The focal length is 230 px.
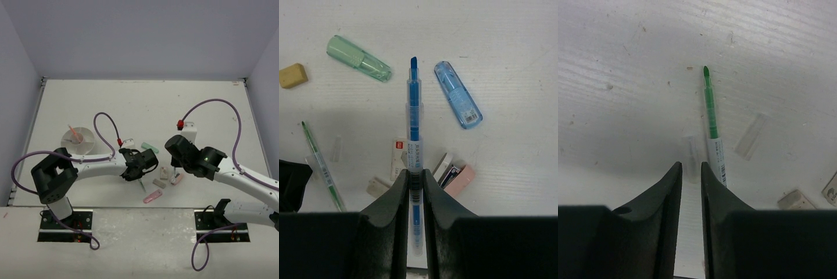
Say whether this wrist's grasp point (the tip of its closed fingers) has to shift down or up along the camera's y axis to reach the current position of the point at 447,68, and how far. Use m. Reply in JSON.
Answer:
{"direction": "up", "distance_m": 0.102}

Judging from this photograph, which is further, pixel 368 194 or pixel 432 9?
pixel 368 194

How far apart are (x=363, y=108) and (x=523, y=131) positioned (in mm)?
200

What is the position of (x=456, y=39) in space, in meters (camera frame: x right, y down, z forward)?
(0.045, -0.119, 0.273)

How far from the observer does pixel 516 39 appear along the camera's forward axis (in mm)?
266

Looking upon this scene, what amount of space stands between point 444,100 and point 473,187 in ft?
0.375

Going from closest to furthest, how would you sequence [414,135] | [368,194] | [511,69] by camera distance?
[414,135]
[511,69]
[368,194]

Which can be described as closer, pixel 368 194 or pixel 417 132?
pixel 417 132

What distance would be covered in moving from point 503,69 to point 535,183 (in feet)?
0.469

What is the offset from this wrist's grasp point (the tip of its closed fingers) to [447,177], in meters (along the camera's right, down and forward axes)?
(0.035, 0.023, 0.116)

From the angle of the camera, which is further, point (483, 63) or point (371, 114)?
point (371, 114)

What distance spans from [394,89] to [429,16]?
9.7cm

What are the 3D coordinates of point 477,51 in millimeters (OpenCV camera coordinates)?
(69, -104, 272)

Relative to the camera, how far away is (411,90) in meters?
0.120

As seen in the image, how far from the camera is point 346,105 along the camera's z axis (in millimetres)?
295

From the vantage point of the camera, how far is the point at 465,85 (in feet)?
0.906

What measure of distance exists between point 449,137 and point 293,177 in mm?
190

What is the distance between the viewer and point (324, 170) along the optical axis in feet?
0.996

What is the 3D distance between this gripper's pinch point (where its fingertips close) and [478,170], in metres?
0.154

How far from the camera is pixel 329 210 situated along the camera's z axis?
309mm

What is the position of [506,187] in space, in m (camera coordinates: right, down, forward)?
(0.108, 0.059, 0.279)

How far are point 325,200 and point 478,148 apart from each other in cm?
21.5

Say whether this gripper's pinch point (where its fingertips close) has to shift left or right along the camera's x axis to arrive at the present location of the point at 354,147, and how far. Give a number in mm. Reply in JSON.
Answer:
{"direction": "left", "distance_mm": 82}

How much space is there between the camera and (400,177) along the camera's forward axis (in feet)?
0.419

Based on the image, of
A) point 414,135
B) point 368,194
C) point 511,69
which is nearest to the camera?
point 414,135

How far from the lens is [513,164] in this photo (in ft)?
0.906

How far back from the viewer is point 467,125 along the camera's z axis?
0.268 meters
